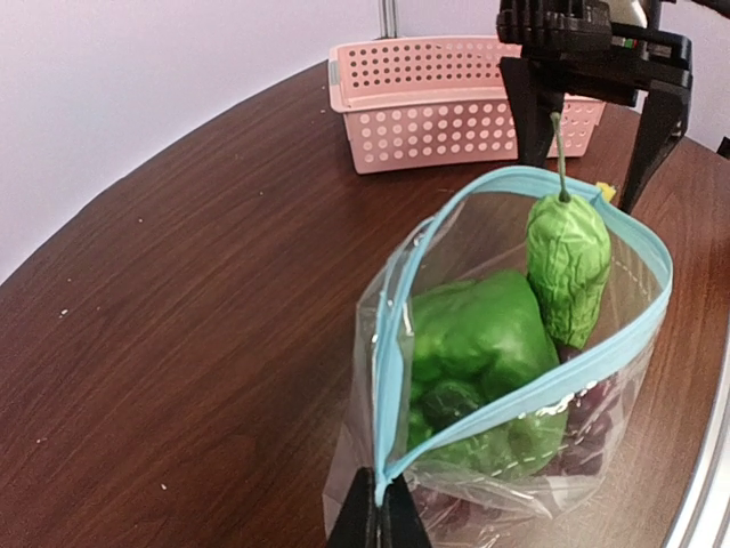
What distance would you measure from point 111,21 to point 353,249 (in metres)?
0.463

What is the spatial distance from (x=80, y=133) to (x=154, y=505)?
18.92 inches

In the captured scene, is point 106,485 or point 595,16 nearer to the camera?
point 595,16

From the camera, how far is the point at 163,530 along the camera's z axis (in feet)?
0.640

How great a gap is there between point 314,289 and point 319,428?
11.4 centimetres

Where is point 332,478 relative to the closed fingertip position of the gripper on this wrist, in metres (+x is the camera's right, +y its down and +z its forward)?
(-0.027, 0.065, 0.121)

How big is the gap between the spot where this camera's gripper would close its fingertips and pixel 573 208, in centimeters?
11.5

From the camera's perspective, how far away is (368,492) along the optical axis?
0.077m

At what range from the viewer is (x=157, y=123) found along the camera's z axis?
1.579 ft

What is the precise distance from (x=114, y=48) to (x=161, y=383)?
452mm

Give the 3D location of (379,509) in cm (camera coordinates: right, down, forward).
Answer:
(0.1, 4.8, 7.3)

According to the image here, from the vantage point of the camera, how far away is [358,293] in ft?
0.982

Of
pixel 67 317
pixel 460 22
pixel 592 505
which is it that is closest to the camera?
pixel 592 505

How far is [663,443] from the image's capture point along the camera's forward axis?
200 millimetres

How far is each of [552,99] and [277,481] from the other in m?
0.292

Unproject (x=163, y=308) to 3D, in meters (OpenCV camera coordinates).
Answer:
(-0.189, 0.021, 0.308)

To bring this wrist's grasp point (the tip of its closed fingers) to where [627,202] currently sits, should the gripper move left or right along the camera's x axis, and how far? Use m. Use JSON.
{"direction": "right", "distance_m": 0.128}

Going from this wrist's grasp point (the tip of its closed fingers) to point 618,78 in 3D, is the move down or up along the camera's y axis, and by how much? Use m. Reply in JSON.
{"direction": "up", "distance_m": 0.155}

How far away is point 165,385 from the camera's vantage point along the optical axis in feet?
0.859

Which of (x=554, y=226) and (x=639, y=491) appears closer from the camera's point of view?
(x=554, y=226)

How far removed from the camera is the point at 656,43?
0.123 metres

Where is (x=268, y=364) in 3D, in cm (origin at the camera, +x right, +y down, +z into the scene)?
(-7.7, 5.7, 26.8)

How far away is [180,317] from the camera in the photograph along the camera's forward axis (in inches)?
11.81

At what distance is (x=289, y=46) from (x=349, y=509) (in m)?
0.707

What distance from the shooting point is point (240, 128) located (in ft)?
1.608

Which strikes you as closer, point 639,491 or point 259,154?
point 639,491

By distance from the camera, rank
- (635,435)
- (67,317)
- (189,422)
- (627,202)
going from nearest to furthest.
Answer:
(627,202) < (635,435) < (189,422) < (67,317)
